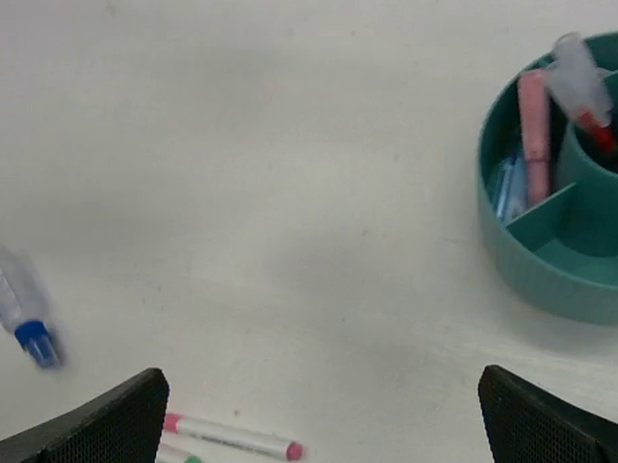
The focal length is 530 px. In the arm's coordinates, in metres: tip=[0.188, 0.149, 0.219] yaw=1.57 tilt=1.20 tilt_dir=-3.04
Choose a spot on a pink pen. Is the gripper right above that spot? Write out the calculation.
Pink pen: pixel (230, 438)
Spot straight below the gripper: (415, 427)
Offset right in the picture ≈ -0.125 m
Offset up in the picture ≈ -0.005 m
Picture right, in the arm's axes = (cos(yaw), sin(yaw)) = (cos(1.57), sin(1.57)) = (0.001, 1.000)
Picture up, in the arm's axes = (-sin(yaw), cos(yaw)) = (-1.000, 0.001)
Move = offset right × picture right + offset up × picture up = -0.125 × (0.001, 1.000) + (-0.005) × (-1.000, 0.001) = (0.005, -0.125) m
Target = tip + move = (0.188, 0.149) + (0.005, -0.125) = (0.193, 0.024) m
Length of the move = √(0.005² + (-0.125)²) = 0.125 m
Lined up (within 0.02 m)? 0.125 ≥ 0.02, so no
